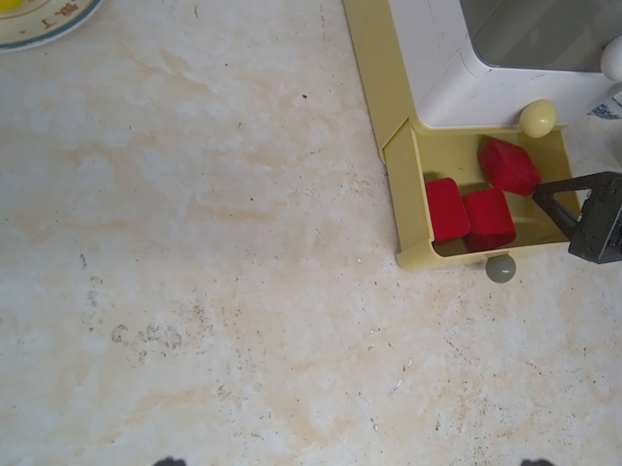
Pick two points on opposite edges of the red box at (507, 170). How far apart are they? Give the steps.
True size ~ 4.7 cm
Opposite edges: (501, 190), (517, 145)
Apparent size = sqrt((517 - 501)**2 + (190 - 145)**2) = 48 px
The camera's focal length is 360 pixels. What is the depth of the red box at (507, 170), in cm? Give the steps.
Depth = focal length * true size / apparent size = 360 * 4.7 / 48 = 35.2 cm
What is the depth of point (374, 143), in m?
0.37
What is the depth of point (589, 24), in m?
0.22
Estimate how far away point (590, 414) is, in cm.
40.8
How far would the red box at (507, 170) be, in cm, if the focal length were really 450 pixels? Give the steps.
Depth = focal length * true size / apparent size = 450 * 4.7 / 48 = 44.1 cm
